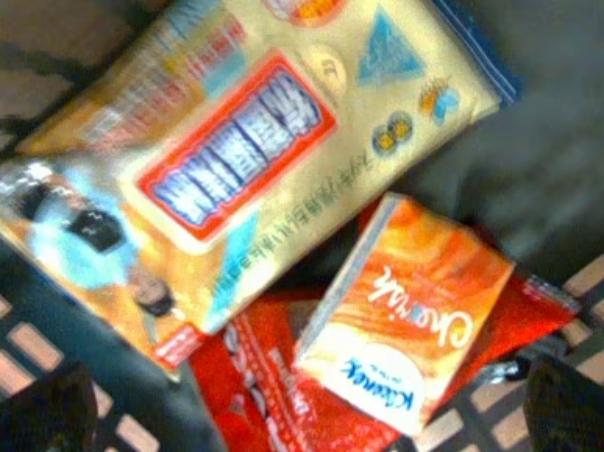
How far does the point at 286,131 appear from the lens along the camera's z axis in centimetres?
22.1

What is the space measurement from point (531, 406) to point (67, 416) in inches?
3.26

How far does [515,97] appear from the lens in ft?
0.767

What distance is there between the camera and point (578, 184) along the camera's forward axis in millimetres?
261

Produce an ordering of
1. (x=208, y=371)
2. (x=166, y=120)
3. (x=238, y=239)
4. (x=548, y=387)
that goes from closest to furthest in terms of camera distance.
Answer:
1. (x=548, y=387)
2. (x=166, y=120)
3. (x=238, y=239)
4. (x=208, y=371)

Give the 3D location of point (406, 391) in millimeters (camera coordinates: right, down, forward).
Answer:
(38, 59, 182)

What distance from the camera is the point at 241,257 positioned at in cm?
23.3

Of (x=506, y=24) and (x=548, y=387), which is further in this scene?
(x=506, y=24)

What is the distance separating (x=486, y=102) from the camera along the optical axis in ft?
0.746

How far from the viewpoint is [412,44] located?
0.702 feet

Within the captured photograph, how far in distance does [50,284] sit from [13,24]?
0.147 metres

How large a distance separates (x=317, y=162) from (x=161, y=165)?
0.221 feet

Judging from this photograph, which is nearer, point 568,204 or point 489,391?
point 489,391

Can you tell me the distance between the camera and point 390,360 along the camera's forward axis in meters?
0.182

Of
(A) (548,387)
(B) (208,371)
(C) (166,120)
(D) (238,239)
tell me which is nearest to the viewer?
(A) (548,387)

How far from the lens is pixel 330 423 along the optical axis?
0.700 feet

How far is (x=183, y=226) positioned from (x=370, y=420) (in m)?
0.115

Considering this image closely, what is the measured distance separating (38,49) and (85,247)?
0.090 m

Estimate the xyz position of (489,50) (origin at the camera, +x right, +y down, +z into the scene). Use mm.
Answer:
(85, -80, 225)

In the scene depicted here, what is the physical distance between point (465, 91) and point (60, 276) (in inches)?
7.87

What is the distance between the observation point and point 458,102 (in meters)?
0.222

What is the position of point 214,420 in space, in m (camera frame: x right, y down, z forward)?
(-0.041, 0.091, 0.241)

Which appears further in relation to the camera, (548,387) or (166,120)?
(166,120)
